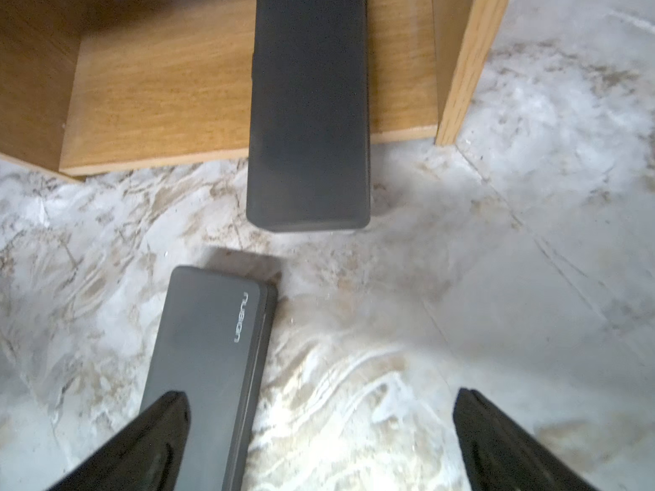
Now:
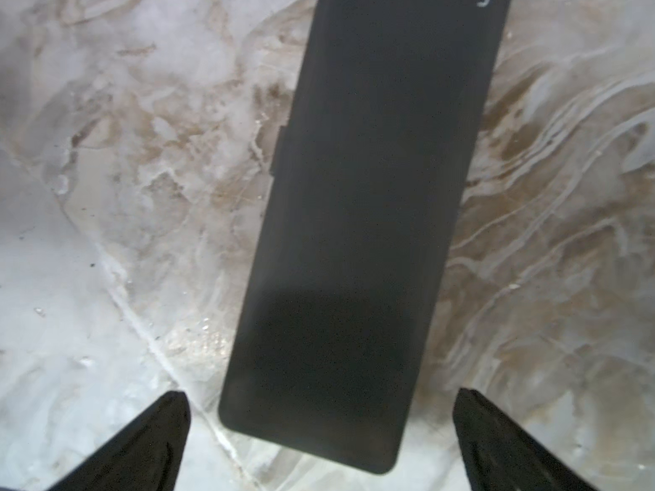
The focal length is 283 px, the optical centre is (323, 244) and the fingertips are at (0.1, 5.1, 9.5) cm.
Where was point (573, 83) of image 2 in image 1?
[333, 354]
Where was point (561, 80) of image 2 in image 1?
[326, 352]
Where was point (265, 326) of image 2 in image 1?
out of view
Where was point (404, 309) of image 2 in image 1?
out of view
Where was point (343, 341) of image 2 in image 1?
out of view
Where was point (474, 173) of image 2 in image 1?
[272, 419]
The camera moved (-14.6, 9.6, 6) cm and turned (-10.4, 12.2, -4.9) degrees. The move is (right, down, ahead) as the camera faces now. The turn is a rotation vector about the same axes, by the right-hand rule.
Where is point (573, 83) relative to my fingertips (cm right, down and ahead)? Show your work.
Match in image 1: (333, 354)
Lens distortion: small
Corrected for the turn = (333, 354) rotated by (10.4, -12.2, 4.9) degrees = (266, 297)
Disparity in x = 266 - 573 = -307 px
Pixels from centre = 266 - 323 = -57 px
Depth = (focal length * move right - pixels from centre * move ahead) / disparity = (283 * (-14.6) - (-57) * 6) / (-307) = (-4131.8 - (-342)) / (-307) = -3789.8 / (-307) = 12.3 cm
Right of the camera: about 10.9 cm
Down from the camera: about -6.5 cm
From the fingertips = (right, down, depth) - fingertips = (10.9, -6.5, 12.3) - (0.1, 5.1, 9.5) = (10.8, -11.6, 2.8) cm
Between the fingers? no
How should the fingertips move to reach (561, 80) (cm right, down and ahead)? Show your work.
Match in image 1: (326, 352)
Lens distortion: small
Corrected for the turn = (326, 352) rotated by (10.4, -12.2, 4.9) degrees = (259, 295)
Disparity in x = 259 - 561 = -302 px
Pixels from centre = 259 - 323 = -64 px
Depth = (focal length * move right - pixels from centre * move ahead) / disparity = (283 * (-14.6) - (-64) * 6) / (-302) = (-4131.8 - (-384)) / (-302) = -3747.8 / (-302) = 12.4 cm
Right of the camera: about 10.5 cm
Down from the camera: about -6.7 cm
From the fingertips = (right, down, depth) - fingertips = (10.5, -6.7, 12.4) - (0.1, 5.1, 9.5) = (10.4, -11.8, 2.9) cm
Between the fingers? no
